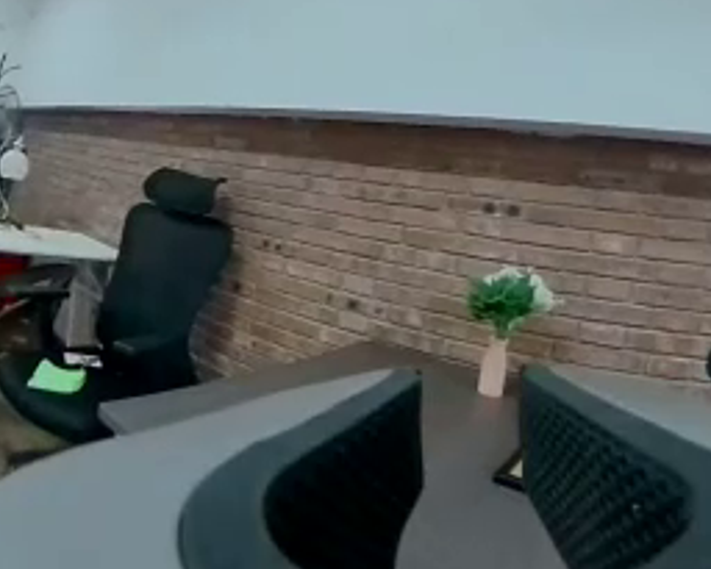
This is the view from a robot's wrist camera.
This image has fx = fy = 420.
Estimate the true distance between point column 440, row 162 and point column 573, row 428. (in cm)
119.7
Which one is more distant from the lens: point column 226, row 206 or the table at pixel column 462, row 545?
point column 226, row 206
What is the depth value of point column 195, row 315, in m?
1.462
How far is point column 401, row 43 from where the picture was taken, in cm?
112.1
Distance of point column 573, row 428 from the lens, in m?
0.093
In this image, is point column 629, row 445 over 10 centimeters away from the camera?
no
